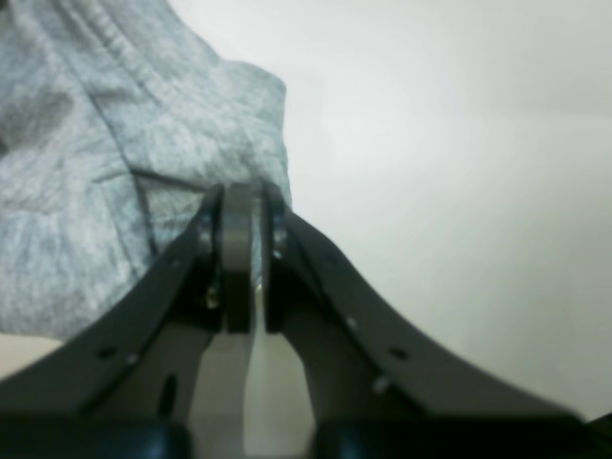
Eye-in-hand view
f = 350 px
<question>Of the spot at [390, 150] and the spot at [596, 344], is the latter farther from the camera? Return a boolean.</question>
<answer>True</answer>
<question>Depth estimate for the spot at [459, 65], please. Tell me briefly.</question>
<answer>13.6 centimetres.</answer>
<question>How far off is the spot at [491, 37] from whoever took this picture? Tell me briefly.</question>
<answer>Estimated at 14.0 centimetres.</answer>
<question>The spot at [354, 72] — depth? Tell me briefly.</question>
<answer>Roughly 12.5 centimetres.</answer>
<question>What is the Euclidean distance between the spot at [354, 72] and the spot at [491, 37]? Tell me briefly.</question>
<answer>Looks like 5.8 centimetres.</answer>
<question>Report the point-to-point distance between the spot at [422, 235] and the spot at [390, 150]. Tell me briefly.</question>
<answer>Just about 3.4 centimetres.</answer>
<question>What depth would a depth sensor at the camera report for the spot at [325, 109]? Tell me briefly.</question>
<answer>I'd estimate 12.2 centimetres.</answer>
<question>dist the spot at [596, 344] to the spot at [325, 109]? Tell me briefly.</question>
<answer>Just about 15.5 centimetres.</answer>
